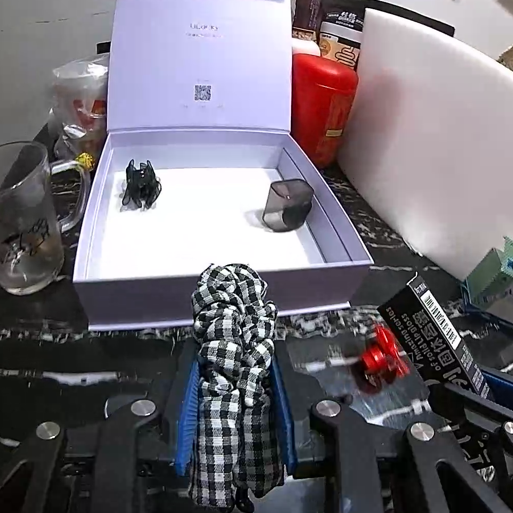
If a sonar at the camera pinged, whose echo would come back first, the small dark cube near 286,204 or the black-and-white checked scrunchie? the black-and-white checked scrunchie
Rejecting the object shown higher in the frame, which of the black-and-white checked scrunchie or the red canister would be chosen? the black-and-white checked scrunchie
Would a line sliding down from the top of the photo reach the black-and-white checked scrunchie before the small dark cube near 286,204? no
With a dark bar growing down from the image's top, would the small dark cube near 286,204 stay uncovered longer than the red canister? yes
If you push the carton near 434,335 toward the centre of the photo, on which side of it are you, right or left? right
